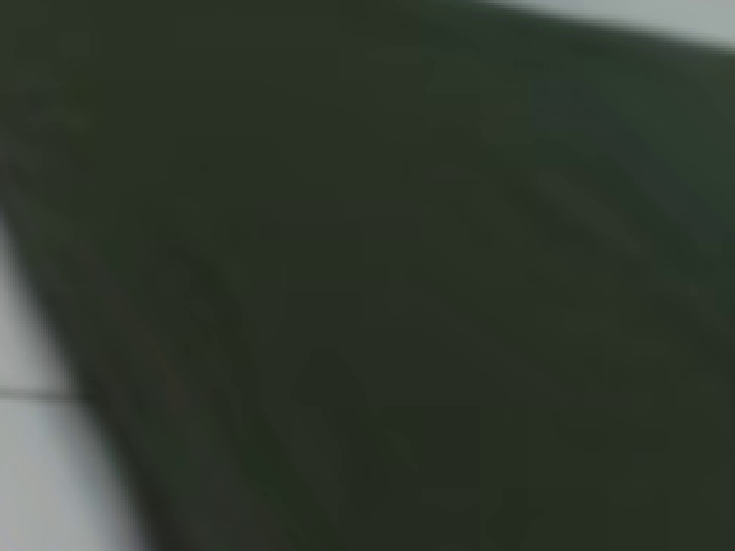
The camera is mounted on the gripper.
(1) How much distance separates the camera from the shirt at (537, 440) (m)?
Solution: 0.44
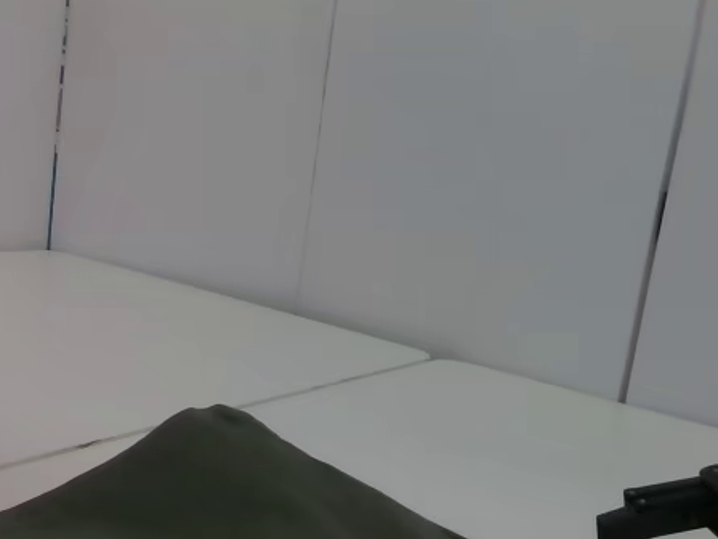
(2) How much distance separates the camera from point (231, 188) (m)?
Solution: 1.09
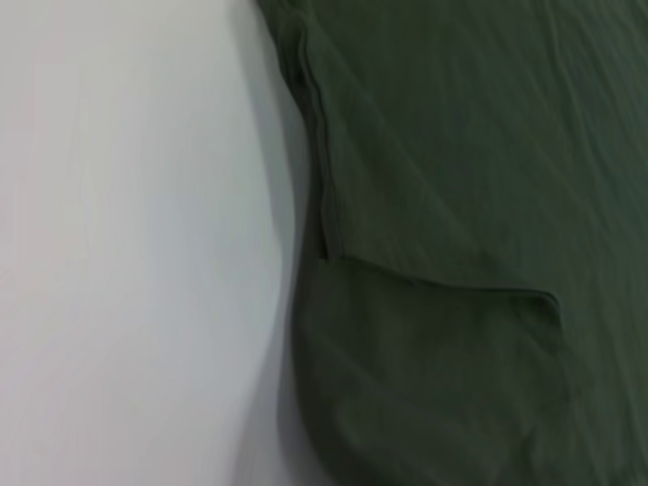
(3) How much distance separates the camera from the shirt at (457, 204) (m)?
Solution: 0.28
